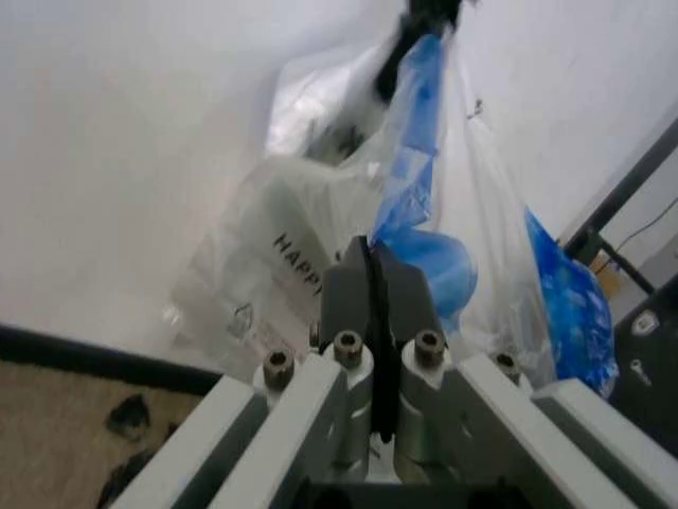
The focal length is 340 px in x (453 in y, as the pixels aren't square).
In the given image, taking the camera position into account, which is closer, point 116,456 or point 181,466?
point 181,466

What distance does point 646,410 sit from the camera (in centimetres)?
65.0

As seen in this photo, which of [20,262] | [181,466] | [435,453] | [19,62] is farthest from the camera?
[20,262]

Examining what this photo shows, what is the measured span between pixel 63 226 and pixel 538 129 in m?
0.688

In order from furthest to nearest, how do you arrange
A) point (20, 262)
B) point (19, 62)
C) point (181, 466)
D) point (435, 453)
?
point (20, 262), point (19, 62), point (435, 453), point (181, 466)

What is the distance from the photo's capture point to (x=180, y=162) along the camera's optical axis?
16.73 inches

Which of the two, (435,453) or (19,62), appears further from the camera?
(19,62)

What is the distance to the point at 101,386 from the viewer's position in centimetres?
54.5

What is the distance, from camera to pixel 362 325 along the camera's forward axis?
0.097 m

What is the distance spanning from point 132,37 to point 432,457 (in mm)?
408

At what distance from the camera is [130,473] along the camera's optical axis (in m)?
0.501

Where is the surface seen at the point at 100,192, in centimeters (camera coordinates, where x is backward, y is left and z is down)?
(-41.6, 29.2, -5.8)

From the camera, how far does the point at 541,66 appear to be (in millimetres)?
494

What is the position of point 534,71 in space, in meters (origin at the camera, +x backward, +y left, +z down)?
(-0.496, -0.283, -0.200)

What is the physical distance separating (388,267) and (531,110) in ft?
1.724

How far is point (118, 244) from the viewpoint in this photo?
456mm

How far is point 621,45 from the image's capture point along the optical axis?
1.676ft

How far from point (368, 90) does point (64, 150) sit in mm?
352

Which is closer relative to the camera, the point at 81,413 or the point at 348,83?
the point at 348,83

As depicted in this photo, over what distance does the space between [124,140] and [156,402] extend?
34.8 cm

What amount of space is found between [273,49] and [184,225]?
0.699 feet

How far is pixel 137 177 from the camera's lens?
0.419 metres

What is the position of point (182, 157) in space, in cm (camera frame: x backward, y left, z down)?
(-42.3, 19.3, -9.2)
